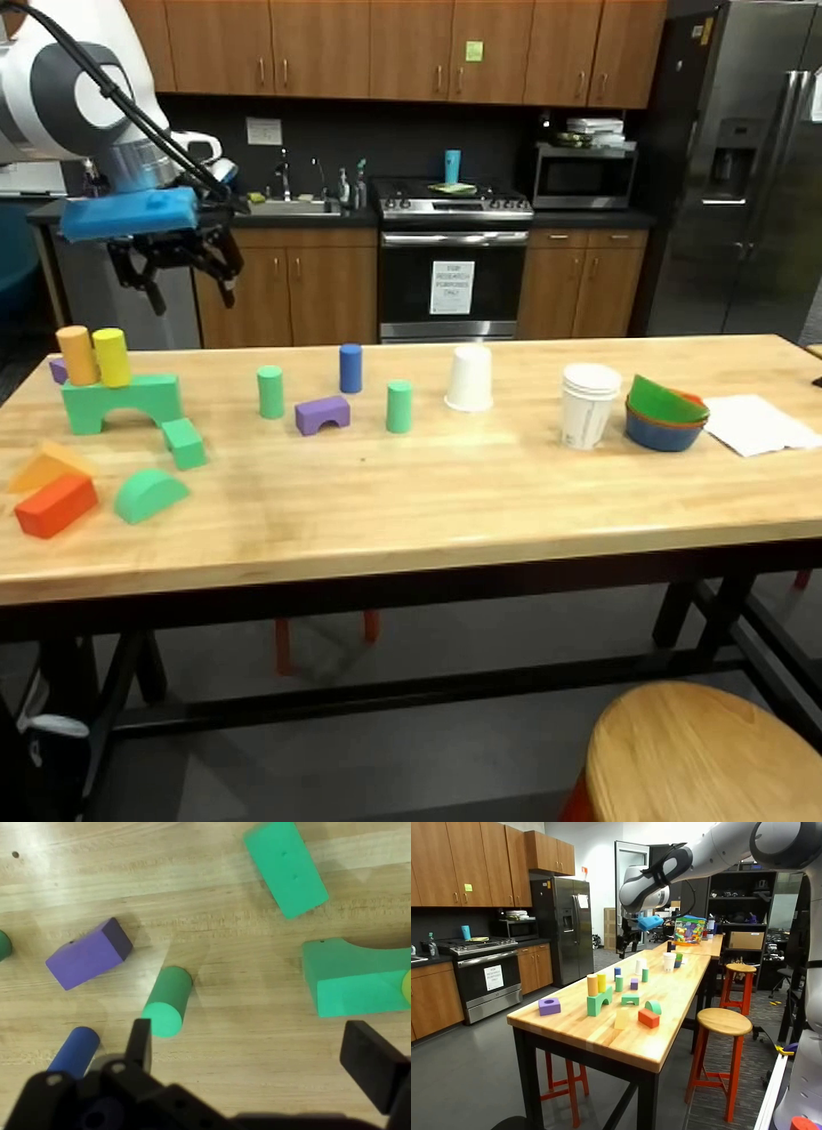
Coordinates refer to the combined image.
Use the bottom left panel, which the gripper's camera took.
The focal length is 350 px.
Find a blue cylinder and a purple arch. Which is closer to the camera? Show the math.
Blue cylinder: pixel (76, 1051), depth ≈ 40.3 cm
Purple arch: pixel (87, 958), depth ≈ 33.8 cm
Comparison: 33.8 < 40.3
Answer: purple arch
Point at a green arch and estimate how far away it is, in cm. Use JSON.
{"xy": [360, 988], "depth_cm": 27.5}
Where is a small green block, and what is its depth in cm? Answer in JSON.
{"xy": [286, 869], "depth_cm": 27.4}
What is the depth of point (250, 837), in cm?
26.5
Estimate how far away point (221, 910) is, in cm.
33.6
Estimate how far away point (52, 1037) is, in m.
0.457
